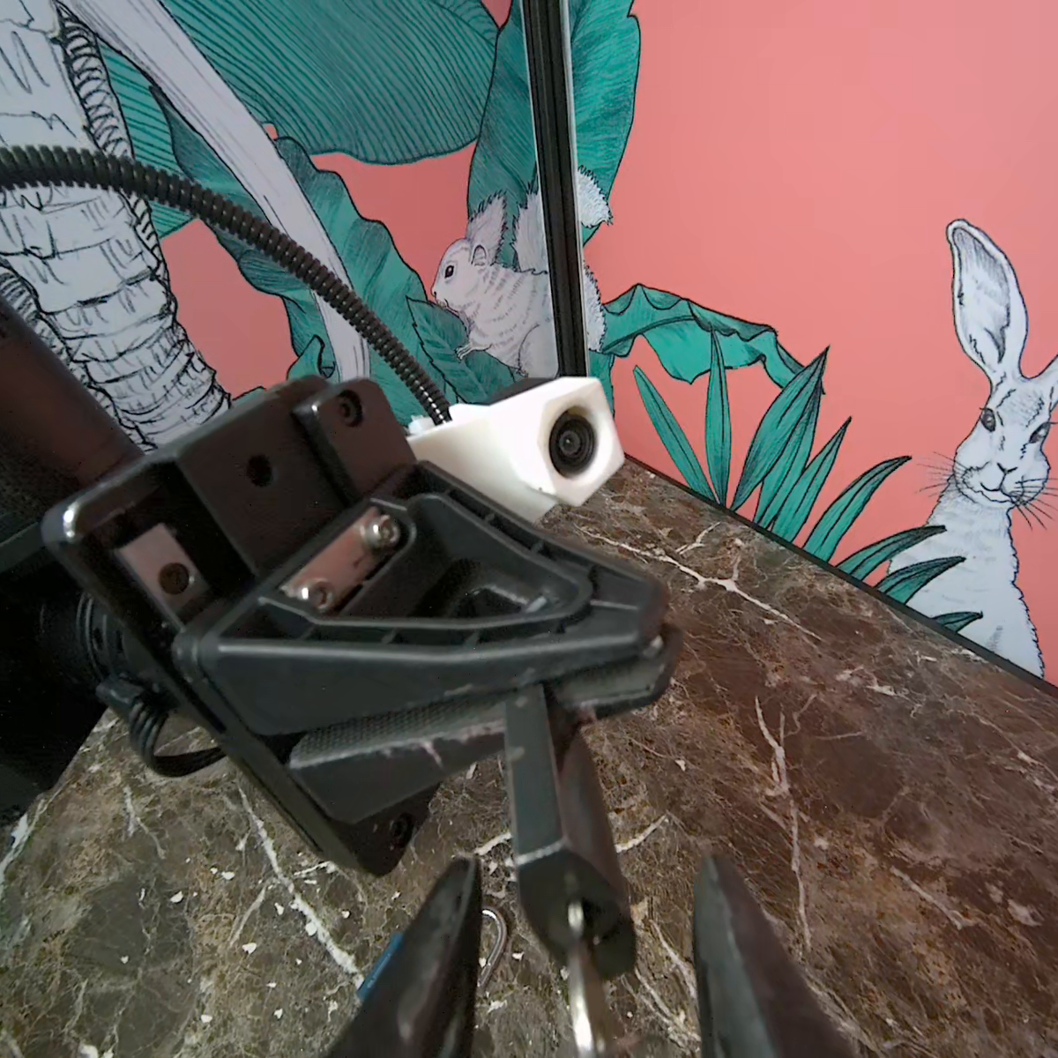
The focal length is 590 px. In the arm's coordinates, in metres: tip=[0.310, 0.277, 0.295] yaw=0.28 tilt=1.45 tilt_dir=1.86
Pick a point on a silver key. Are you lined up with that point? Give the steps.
Silver key: pixel (582, 984)
Where the gripper would land if lowered vertically: (574, 888)
Offset right in the picture: about 0.001 m
Offset up in the picture: about -0.015 m
Picture right, in the arm's axes = (cos(yaw), sin(yaw)) = (cos(0.28), sin(0.28)) = (0.961, 0.276)
Picture up, in the arm's axes = (-sin(yaw), cos(yaw)) = (-0.276, 0.961)
Move = offset right * picture right + offset up * picture up = 0.001 * (0.961, 0.276) + (-0.015) * (-0.276, 0.961) = (0.005, -0.014) m
Goal = tip + move = (0.310, 0.277) + (0.005, -0.014) = (0.315, 0.263) m
Length of the move = sqrt(0.005^2 + (-0.014)^2) = 0.015 m
Lined up (within 0.02 m)? 0.015 < 0.02, so yes
